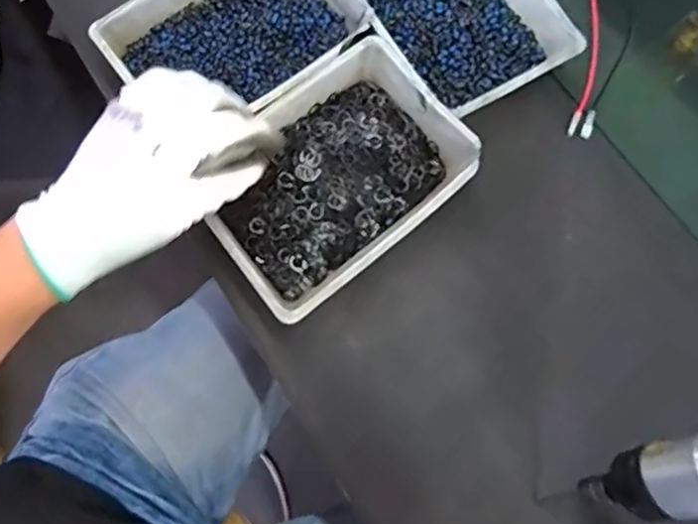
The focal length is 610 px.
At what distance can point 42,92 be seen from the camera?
73.6 centimetres

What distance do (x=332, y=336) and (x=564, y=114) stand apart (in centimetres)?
28.3

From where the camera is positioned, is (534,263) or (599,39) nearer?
(534,263)

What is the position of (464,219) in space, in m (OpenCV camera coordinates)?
(0.091, -0.036, 0.511)

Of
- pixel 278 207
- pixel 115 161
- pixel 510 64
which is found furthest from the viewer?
pixel 510 64

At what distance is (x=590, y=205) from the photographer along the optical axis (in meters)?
0.538

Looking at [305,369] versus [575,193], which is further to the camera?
[575,193]

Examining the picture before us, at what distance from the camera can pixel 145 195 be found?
35.0 centimetres

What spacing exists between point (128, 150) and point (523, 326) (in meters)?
0.329

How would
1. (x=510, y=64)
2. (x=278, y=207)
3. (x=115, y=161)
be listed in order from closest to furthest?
(x=115, y=161) → (x=278, y=207) → (x=510, y=64)

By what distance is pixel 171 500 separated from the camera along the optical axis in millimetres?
579

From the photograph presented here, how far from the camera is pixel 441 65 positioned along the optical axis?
540 millimetres

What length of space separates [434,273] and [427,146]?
0.107 metres

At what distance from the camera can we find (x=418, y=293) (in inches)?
19.87

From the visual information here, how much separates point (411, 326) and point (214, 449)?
0.786 ft

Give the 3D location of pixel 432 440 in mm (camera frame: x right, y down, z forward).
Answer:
(59, 130, 491)

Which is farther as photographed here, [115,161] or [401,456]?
[401,456]

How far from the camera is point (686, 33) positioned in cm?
60.4

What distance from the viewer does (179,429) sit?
23.29 inches

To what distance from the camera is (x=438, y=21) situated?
54.8 centimetres

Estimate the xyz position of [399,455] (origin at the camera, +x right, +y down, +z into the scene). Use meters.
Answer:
(0.034, 0.140, 0.488)

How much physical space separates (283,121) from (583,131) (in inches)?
10.40

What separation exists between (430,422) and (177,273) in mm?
552
